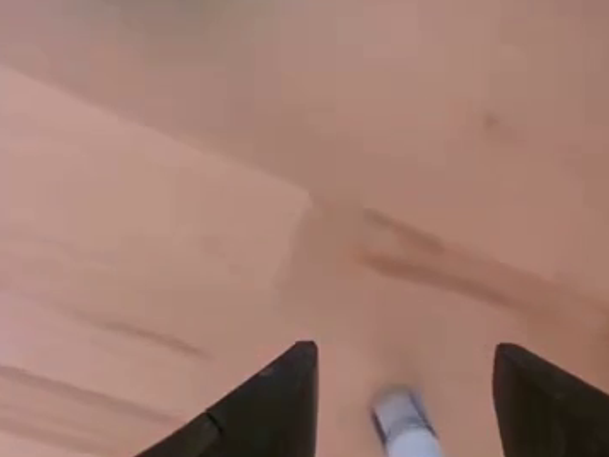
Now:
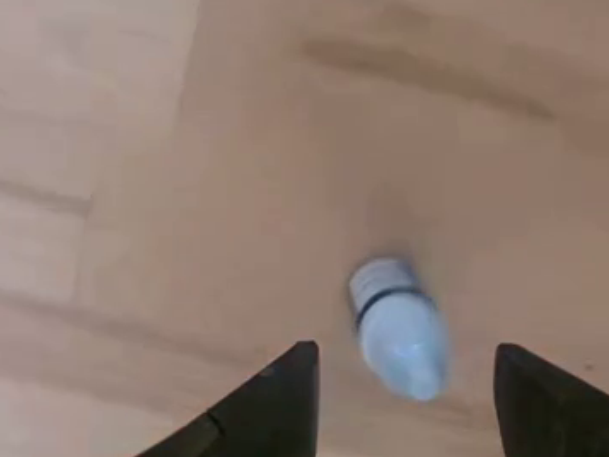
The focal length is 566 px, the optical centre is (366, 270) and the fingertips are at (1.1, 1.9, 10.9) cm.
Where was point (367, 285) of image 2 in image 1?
[388, 411]
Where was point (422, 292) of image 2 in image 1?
[425, 418]
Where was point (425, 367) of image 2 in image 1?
out of view
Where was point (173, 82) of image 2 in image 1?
[275, 276]
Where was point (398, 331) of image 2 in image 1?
[414, 454]
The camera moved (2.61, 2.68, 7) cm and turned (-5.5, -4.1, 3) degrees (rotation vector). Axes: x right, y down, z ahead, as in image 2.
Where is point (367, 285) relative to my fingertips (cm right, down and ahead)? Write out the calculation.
Same point in image 1: (388, 411)
Lens distortion: small
Without the rotation = (388, 411) rotated by (5.5, 4.1, -3) degrees = (434, 353)
Parallax in y = 353 - 285 = 68 px
Pixels from centre = 353 - 270 = 83 px
Depth = (focal length * move down - pixels from centre * move ahead) / parallax = (566 * 2.68 - 83 * 7) / 68 = (1516.88 - 581) / 68 = 935.88 / 68 = 13.8 cm
Right of the camera = (x - centre x) * depth / focal length = (367 - 366) * 13.8 / 566 = 0.0 cm
Down from the camera = (y - centre y) * depth / focal length = (285 - 270) * 13.8 / 566 = 0.4 cm
Offset = (right, down, depth) - fingertips = (0.0, 0.4, 13.8) - (1.1, 1.9, 10.9) = (-1.1, -1.5, 2.9) cm
Between the fingers? no
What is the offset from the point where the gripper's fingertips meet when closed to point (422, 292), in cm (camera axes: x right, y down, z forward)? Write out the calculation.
Same point in image 1: (425, 418)
Lens distortion: small
Without the rotation = (425, 418) rotated by (5.5, 4.1, -3) degrees = (471, 358)
Parallax in y = 358 - 292 = 66 px
Pixels from centre = 358 - 270 = 88 px
Depth = (focal length * move down - pixels from centre * move ahead) / parallax = (566 * 2.68 - 88 * 7) / 66 = (1516.88 - 616) / 66 = 900.88 / 66 = 13.6 cm
Right of the camera = (x - centre x) * depth / focal length = (422 - 366) * 13.6 / 566 = 1.3 cm
Down from the camera = (y - centre y) * depth / focal length = (292 - 270) * 13.6 / 566 = 0.5 cm
Offset = (right, down, depth) - fingertips = (1.3, 0.5, 13.6) - (1.1, 1.9, 10.9) = (0.2, -1.4, 2.7) cm
Between the fingers? no
